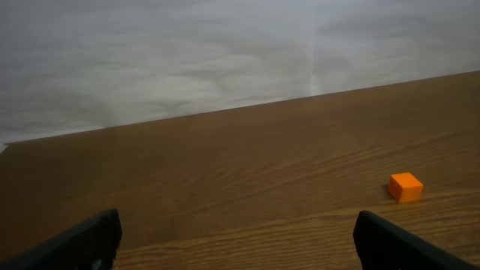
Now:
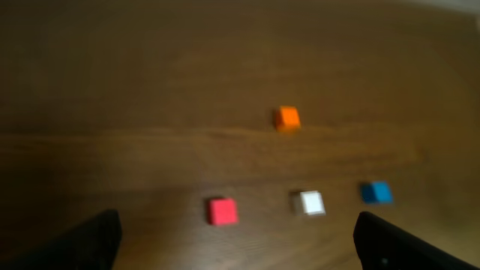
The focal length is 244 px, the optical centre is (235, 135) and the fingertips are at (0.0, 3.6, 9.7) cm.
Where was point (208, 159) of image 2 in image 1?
[332, 242]
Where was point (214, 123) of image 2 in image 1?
[325, 207]
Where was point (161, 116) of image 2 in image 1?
[270, 211]
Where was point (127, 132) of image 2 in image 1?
[242, 229]
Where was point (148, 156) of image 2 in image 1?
[267, 247]
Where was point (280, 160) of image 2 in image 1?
[421, 231]
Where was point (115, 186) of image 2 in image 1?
out of view
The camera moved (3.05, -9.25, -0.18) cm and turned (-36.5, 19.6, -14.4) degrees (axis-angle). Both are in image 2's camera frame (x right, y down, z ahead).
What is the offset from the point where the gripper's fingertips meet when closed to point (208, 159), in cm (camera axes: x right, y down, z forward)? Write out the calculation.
In image 1: (332, 242)
Lens distortion: small
Corrected for the turn = (332, 242) rotated by (36.5, -19.6, 14.4) degrees = (232, 86)
Disparity in y = 86 − 159 = -73 px
Pixels from centre = 86 − 135 = -49 px
Depth = (focal length × move down − pixels from centre × move ahead) / disparity = (244 × (-9.25) − (-49) × (-0.18)) / (-73) = (-2257 − 8.82) / (-73) = -2265.82 / (-73) = 31.0 cm
Right of the camera = (x − centre x) × depth / focal length = (208 − 235) × 31.0 / 244 = -3.4 cm
Down from the camera = (y − centre y) × depth / focal length = (159 − 135) × 31.0 / 244 = 3.0 cm
Offset = (right, down, depth) − fingertips = (-3.4, 3.0, 31.0) − (0.0, 3.6, 9.7) = (-3.4, -0.6, 21.3) cm
If I closed now, would that point be between the fingertips? no
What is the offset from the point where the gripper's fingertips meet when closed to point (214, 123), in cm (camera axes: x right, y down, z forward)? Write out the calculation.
In image 1: (325, 207)
Lens distortion: small
Corrected for the turn = (325, 207) rotated by (36.5, -19.6, 14.4) degrees = (236, 55)
Disparity in y = 55 − 123 = -68 px
Pixels from centre = 55 − 135 = -80 px
Depth = (focal length × move down − pixels from centre × move ahead) / disparity = (244 × (-9.25) − (-80) × (-0.18)) / (-68) = (-2257 − 14.4) / (-68) = -2271.4 / (-68) = 33.4 cm
Right of the camera = (x − centre x) × depth / focal length = (214 − 235) × 33.4 / 244 = -2.9 cm
Down from the camera = (y − centre y) × depth / focal length = (123 − 135) × 33.4 / 244 = -1.6 cm
Offset = (right, down, depth) − fingertips = (-2.9, -1.6, 33.4) − (0.0, 3.6, 9.7) = (-2.9, -5.2, 23.7) cm
If I closed now, would that point be between the fingertips? no
